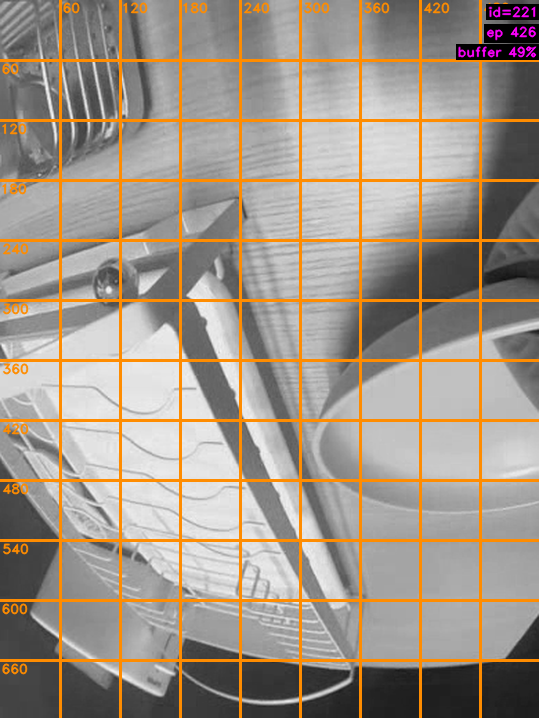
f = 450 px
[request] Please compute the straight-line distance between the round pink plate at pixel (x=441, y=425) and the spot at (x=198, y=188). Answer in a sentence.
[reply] The distance is about 18 cm.
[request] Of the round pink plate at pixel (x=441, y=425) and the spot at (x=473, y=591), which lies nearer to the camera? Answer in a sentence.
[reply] The round pink plate at pixel (x=441, y=425) is closer.
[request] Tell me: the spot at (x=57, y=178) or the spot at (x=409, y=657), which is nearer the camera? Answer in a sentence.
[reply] The spot at (x=57, y=178) is closer to the camera.
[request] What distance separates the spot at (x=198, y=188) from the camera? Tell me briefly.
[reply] About 19 cm from the camera.
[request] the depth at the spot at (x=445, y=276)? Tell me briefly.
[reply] Maybe 17 cm.
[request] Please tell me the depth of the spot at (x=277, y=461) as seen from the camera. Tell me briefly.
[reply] Somewhere near 25 cm.
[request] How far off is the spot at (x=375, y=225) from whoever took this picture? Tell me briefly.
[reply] Depth: 17 cm.
